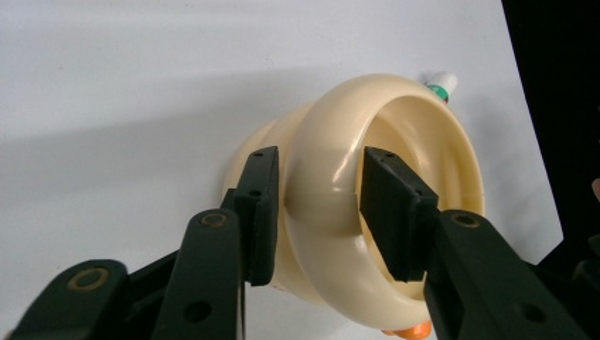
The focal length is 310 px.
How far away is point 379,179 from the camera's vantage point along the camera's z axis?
8.9 cm

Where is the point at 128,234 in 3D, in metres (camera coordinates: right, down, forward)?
(-0.083, 0.031, 0.148)

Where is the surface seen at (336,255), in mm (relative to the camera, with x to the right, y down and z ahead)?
(10, 24, 87)

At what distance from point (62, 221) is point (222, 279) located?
0.12 meters

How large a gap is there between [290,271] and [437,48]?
298 millimetres

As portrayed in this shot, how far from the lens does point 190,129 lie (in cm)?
16.9

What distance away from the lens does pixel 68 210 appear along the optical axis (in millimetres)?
136

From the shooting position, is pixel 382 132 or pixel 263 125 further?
pixel 263 125

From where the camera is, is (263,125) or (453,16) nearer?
(263,125)

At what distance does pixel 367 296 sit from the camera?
0.09 m

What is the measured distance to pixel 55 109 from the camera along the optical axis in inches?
5.41

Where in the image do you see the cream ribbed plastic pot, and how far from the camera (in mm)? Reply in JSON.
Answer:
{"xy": [323, 201], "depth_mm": 86}

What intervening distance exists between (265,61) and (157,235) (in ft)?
0.41

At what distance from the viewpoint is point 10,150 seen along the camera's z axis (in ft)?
0.42

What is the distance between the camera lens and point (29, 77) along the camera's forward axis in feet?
0.44

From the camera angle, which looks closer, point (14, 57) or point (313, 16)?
point (14, 57)

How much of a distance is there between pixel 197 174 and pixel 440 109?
4.95 inches

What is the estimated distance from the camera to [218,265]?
5.7 cm
